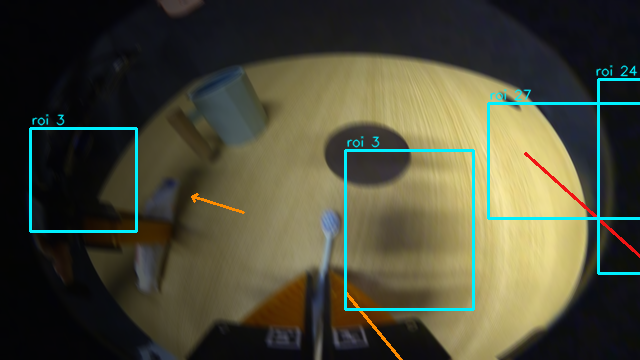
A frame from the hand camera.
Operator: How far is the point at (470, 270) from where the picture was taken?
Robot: The depth is 12.0 centimetres.
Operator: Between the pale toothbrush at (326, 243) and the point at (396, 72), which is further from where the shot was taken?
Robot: The point at (396, 72), I'd say.
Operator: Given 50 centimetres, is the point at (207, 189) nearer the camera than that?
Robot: yep
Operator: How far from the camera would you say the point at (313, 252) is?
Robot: Roughly 15.6 centimetres.
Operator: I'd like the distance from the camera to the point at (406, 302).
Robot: About 11.9 centimetres.
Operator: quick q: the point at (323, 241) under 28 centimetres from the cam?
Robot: yep
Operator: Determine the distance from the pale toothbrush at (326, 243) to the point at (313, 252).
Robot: roughly 1.5 centimetres
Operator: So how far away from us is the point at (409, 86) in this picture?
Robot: Around 28.1 centimetres.
